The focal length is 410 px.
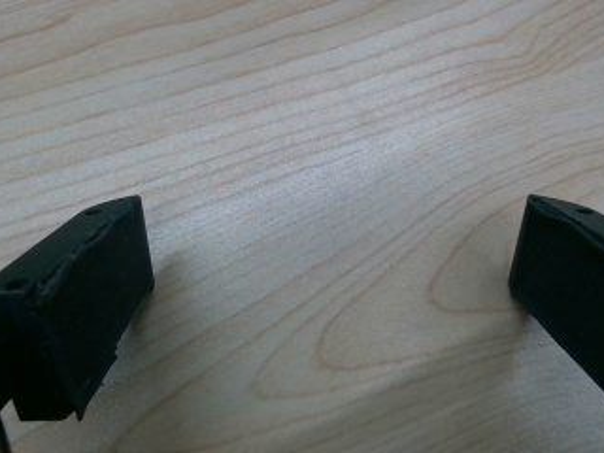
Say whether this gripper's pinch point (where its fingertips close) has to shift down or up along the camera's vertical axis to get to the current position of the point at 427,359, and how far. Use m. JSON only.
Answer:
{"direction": "down", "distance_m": 0.028}

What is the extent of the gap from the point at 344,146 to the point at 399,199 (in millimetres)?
21

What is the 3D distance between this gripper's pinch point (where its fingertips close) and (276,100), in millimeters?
44

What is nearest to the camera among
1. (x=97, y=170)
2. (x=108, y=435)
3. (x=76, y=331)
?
(x=76, y=331)

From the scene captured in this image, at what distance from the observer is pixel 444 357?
9.2 cm

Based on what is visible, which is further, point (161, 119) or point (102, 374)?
point (161, 119)

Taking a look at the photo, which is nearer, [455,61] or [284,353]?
[284,353]

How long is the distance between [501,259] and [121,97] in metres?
0.114

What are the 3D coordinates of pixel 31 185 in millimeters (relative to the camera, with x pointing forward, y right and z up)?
(109, -72, 11)

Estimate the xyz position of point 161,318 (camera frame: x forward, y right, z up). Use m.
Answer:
(0.096, -0.033, -0.021)

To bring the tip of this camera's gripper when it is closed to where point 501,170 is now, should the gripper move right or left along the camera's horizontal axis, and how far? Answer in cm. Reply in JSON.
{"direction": "right", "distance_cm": 4.4}

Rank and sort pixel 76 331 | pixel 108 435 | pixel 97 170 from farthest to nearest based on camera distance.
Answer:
pixel 97 170
pixel 108 435
pixel 76 331

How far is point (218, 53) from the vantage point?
0.127 m

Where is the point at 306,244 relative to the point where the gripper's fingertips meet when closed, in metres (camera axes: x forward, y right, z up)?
(-0.009, -0.009, -0.002)

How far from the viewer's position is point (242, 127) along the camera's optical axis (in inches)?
4.59

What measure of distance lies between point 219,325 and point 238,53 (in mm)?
83

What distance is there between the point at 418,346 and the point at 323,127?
6.4cm

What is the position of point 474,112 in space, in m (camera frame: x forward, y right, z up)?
(0.119, 0.050, 0.033)

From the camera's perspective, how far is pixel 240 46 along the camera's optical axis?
12.9 centimetres

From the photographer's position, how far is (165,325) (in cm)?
9.5

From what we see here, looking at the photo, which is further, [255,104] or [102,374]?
[255,104]

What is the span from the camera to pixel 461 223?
10.5 cm

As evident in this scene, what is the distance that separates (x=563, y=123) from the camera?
117 mm

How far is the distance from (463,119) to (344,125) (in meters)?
0.035

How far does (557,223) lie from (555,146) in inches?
1.96

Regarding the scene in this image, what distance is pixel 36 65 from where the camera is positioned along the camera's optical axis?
12.5 centimetres

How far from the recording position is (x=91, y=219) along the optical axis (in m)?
0.078
